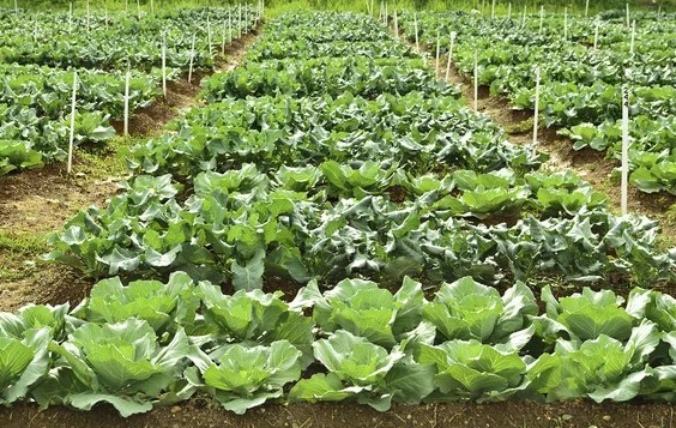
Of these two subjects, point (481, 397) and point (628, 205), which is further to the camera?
point (628, 205)

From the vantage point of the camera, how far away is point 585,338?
4105mm

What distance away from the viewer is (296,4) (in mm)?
34913

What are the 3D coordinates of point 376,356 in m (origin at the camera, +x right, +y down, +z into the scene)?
(0.18, 0.67, 3.66)

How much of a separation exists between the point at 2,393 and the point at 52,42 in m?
15.9

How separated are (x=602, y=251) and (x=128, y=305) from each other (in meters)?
3.18

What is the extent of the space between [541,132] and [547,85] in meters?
1.62

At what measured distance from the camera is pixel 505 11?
3378 centimetres

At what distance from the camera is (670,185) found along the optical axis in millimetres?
7280

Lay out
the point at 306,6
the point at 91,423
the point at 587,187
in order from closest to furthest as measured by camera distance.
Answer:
the point at 91,423 → the point at 587,187 → the point at 306,6

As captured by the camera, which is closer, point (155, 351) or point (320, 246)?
point (155, 351)

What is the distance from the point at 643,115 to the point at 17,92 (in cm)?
866

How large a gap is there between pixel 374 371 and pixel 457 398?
1.46 feet

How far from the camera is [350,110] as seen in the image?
987cm

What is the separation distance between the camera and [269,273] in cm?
543

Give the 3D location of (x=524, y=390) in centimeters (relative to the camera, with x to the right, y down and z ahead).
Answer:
(91, 86, 379)

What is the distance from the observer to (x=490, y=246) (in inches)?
209

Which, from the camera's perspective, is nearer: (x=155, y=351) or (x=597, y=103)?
(x=155, y=351)

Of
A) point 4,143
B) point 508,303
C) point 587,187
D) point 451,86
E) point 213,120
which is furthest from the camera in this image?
point 451,86

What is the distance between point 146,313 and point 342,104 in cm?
683

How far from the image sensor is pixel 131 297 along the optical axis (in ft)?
14.1

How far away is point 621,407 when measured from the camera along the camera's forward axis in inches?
147

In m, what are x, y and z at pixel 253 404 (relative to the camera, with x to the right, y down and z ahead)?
(-0.39, 0.87, 3.53)
